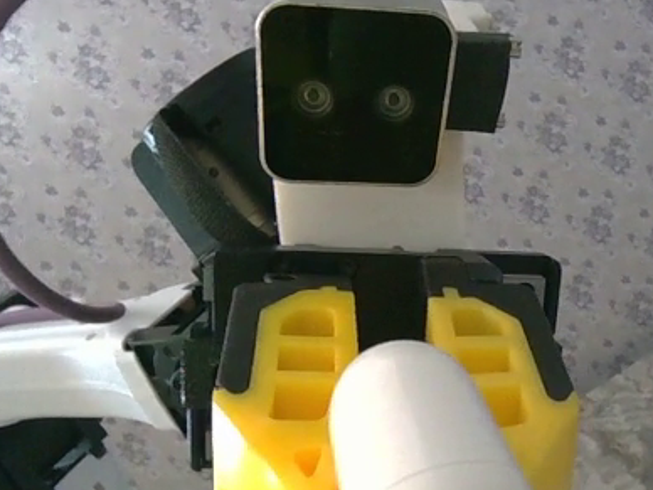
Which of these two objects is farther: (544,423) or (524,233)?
(524,233)

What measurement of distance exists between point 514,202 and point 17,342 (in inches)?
22.46

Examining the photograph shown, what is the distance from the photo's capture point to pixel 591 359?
2.694 feet

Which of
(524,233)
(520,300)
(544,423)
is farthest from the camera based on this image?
(524,233)

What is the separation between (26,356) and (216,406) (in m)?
0.30

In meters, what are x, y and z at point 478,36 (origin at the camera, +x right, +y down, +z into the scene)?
(0.037, -0.050, 0.158)

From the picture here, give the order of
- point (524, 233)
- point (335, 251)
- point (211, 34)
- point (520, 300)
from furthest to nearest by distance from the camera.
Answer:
point (524, 233) > point (211, 34) > point (335, 251) > point (520, 300)

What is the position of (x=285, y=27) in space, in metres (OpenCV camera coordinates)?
(-0.008, -0.047, 0.146)

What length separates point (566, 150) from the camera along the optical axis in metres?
0.77

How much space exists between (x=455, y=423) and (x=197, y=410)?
0.11 meters

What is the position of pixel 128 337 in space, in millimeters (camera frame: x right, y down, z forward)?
(-94, 45, 327)

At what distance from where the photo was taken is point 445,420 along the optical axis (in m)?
0.07

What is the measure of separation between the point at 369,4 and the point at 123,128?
25.80 inches

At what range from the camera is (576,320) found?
2.661ft

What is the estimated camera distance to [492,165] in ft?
2.52

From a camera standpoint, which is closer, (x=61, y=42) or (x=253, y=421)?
(x=253, y=421)

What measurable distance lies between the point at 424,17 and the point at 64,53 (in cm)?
67.9

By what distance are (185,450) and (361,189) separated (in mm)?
744

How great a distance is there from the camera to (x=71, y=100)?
0.75 meters

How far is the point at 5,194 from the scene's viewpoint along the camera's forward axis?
76.7 centimetres

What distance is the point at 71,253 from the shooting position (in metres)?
0.78

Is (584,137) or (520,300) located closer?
(520,300)

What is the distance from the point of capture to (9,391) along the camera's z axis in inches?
15.65
